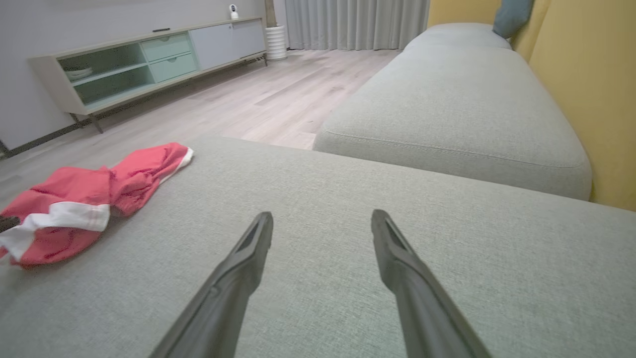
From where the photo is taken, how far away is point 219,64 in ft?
7.640

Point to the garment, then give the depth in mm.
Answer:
(84, 199), 268 mm

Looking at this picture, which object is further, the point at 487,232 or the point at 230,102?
the point at 230,102

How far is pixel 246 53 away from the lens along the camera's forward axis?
2603 mm

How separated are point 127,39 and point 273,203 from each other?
7.187 feet

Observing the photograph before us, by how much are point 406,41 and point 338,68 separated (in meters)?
1.227

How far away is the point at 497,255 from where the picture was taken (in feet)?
0.710

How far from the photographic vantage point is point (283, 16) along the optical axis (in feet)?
11.394

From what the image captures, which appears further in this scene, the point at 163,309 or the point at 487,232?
the point at 487,232

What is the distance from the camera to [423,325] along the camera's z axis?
6.3cm

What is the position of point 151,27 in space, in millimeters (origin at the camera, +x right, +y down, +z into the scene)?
(-1425, -1465, 2008)

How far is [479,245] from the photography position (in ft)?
0.744

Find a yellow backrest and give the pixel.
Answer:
(586, 89)

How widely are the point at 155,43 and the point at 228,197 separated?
219.5cm

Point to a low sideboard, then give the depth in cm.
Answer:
[144, 64], 178.0 cm

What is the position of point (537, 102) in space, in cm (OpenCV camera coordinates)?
(53.5, -23.7, 57.6)

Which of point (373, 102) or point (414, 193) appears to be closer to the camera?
point (414, 193)

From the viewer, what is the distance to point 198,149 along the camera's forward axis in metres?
0.471

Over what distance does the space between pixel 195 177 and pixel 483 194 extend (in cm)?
40.1

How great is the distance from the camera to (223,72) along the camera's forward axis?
2793mm
